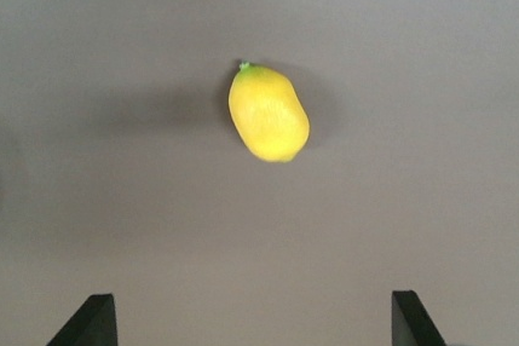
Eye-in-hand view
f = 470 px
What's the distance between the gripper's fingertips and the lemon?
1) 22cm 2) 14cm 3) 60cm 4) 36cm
1

